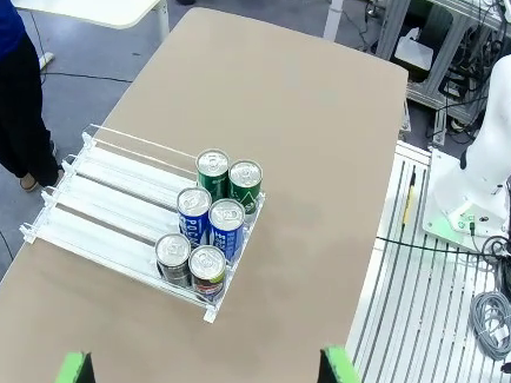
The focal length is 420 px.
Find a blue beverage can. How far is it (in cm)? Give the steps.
Pixel: (227, 212)
Edge pixels: (212, 230), (243, 230)
Apparent size = 243 - 212 = 31 px
Actual size: about 4.4 cm
Depth = focal length * actual size / apparent size = 420 * 4.4 / 31 = 59.6 cm
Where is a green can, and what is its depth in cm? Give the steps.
Pixel: (212, 163)
Edge pixels: (198, 175), (227, 175)
Apparent size = 227 - 198 = 29 px
Actual size: about 4.5 cm
Depth = focal length * actual size / apparent size = 420 * 4.5 / 29 = 65.2 cm
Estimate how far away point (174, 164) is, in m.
0.809
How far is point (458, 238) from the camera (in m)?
0.867
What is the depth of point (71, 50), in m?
2.301
